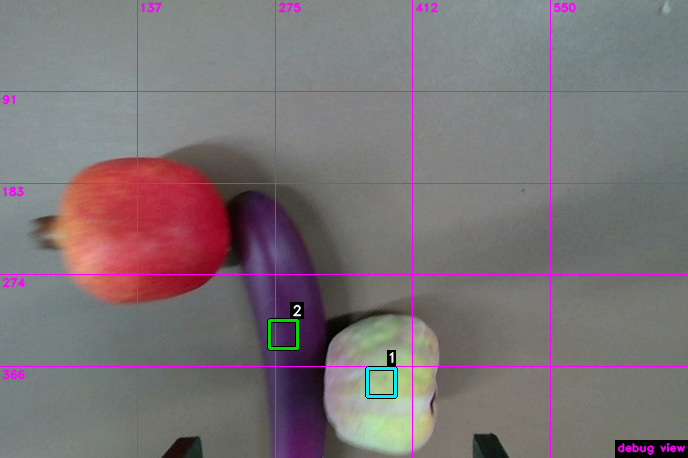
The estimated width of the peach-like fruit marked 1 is 6.1 cm.
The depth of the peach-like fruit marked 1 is 24.0 cm.
